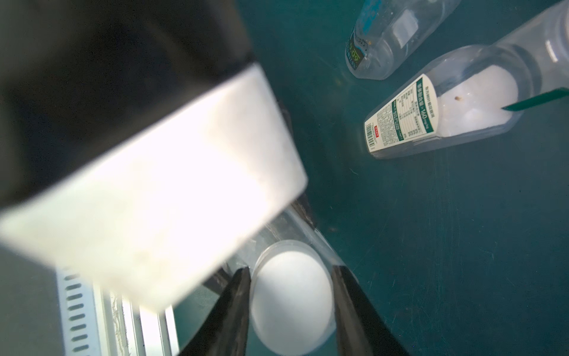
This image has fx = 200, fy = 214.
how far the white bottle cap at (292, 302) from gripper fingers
1.0 centimeters
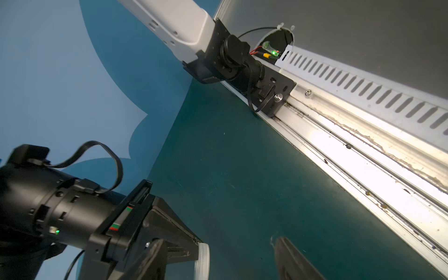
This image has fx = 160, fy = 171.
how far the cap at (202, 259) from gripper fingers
8.5 centimeters
